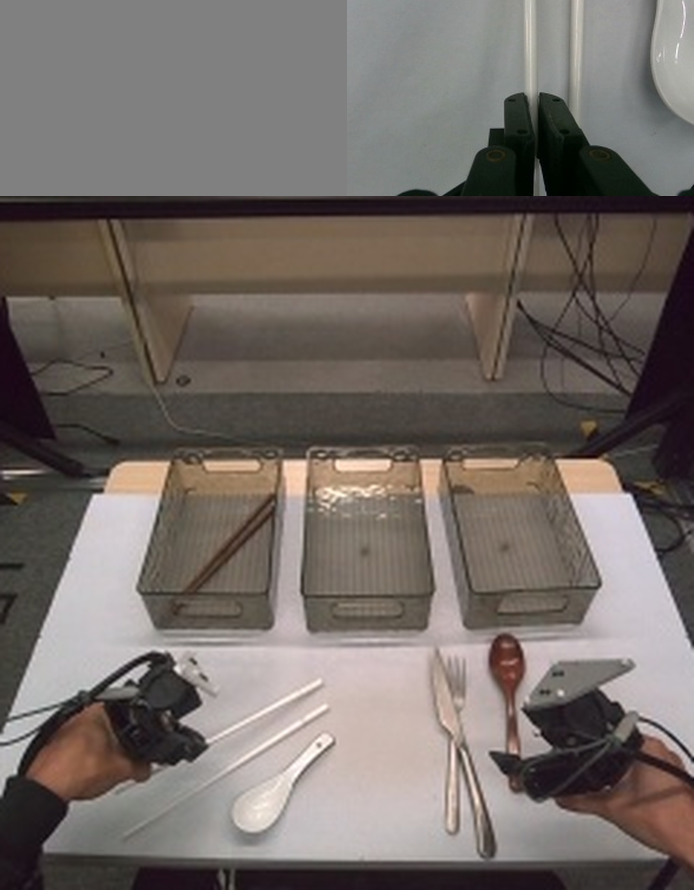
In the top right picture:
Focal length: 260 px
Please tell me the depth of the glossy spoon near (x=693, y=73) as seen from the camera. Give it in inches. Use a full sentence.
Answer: The range from the camera to the glossy spoon near (x=693, y=73) is 5.2 in.
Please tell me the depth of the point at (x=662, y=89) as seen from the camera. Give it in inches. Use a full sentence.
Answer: The range from the camera to the point at (x=662, y=89) is 5.0 in.
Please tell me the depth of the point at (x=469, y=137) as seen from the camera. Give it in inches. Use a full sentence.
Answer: The range from the camera to the point at (x=469, y=137) is 5.3 in.
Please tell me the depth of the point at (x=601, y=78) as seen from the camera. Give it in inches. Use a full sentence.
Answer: The range from the camera to the point at (x=601, y=78) is 5.4 in.
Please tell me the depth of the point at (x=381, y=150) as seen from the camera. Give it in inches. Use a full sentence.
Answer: The range from the camera to the point at (x=381, y=150) is 5.1 in.
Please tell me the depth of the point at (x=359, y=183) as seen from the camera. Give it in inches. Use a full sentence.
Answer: The range from the camera to the point at (x=359, y=183) is 5.1 in.
